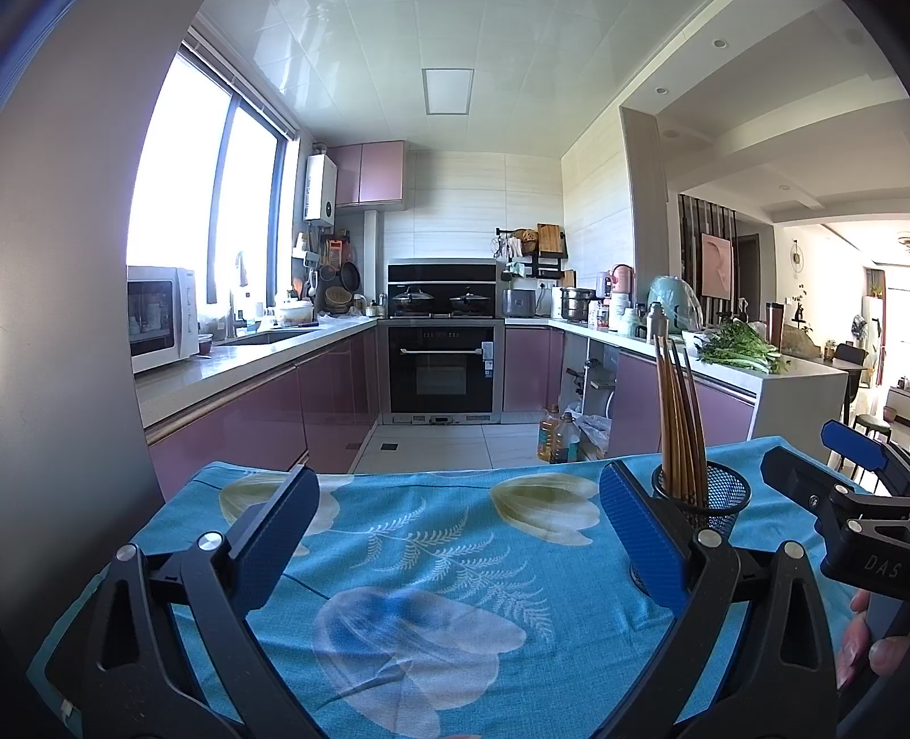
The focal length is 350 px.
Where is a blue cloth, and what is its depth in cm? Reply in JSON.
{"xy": [443, 604], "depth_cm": 22.6}
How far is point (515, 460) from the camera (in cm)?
206.9
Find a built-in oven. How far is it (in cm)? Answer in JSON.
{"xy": [441, 370], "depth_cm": 256.4}
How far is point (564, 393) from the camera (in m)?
2.262
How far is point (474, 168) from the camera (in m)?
2.805
